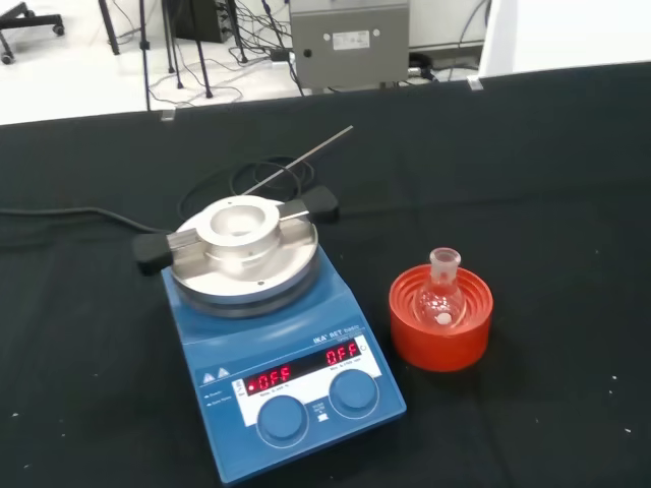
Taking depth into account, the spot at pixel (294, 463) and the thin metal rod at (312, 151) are 48.1 centimetres apart.
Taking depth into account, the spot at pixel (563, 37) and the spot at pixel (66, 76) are 218.8 centimetres apart.
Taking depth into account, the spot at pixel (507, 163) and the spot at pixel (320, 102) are 32.4 centimetres apart.
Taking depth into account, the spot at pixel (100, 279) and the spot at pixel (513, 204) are 49.1 centimetres apart.
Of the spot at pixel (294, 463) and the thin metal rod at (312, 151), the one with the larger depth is the thin metal rod at (312, 151).
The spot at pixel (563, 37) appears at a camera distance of 189.8 centimetres.
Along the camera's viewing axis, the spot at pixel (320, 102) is 99.8 centimetres out.
